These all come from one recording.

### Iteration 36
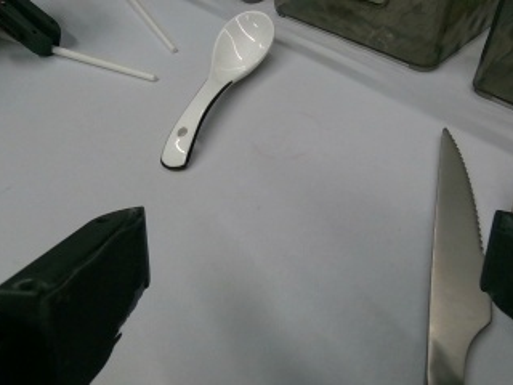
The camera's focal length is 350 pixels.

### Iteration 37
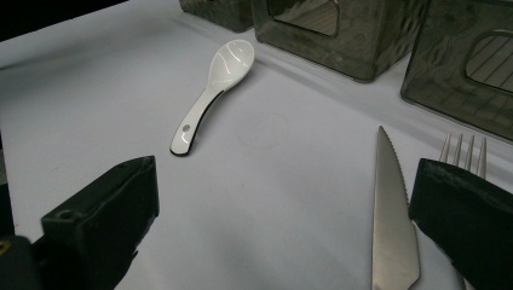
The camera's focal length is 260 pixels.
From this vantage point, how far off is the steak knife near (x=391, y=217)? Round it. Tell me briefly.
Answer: The depth is 14 centimeters.
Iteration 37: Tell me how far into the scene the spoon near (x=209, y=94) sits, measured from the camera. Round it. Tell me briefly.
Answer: Approximately 22 centimeters.
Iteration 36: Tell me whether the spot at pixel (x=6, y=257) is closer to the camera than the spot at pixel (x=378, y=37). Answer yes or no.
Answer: Yes.
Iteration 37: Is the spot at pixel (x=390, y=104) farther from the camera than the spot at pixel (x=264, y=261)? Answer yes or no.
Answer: Yes.
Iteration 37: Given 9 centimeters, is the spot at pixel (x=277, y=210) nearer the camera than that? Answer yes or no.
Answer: No.
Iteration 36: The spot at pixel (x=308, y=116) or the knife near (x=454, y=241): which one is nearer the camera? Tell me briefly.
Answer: the knife near (x=454, y=241)
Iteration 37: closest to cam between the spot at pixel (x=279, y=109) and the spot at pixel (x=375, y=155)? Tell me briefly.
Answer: The spot at pixel (x=375, y=155).
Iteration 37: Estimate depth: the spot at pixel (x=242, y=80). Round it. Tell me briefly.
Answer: Around 25 centimeters.
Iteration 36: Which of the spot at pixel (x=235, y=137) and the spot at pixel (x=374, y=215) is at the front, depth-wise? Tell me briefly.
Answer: That would be the spot at pixel (x=374, y=215).
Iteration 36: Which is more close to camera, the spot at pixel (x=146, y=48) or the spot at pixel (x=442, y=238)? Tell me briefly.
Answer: Closer: the spot at pixel (x=442, y=238)
